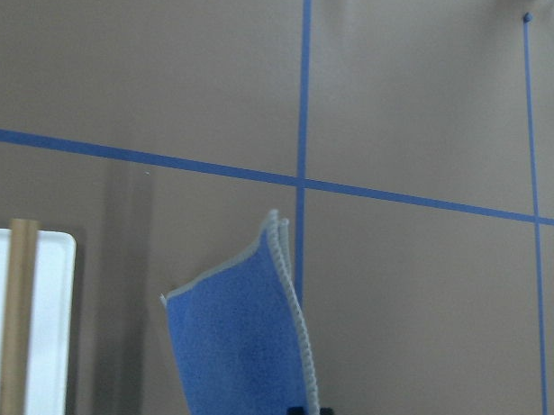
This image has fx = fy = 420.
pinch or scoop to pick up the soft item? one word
Pinch
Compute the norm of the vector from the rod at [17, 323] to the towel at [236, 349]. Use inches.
5.0 inches
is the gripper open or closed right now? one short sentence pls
Can't tell, the jaws aren't clearly visible.
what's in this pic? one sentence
A blue cloth in front of a grey-brown surface crossed by blue lines, with a tan bar and a white rounded-corner object at the left edge.
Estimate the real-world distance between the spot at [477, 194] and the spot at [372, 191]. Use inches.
7.1 inches
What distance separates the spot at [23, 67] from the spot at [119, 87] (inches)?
2.9 inches
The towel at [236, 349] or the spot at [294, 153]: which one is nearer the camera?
the towel at [236, 349]
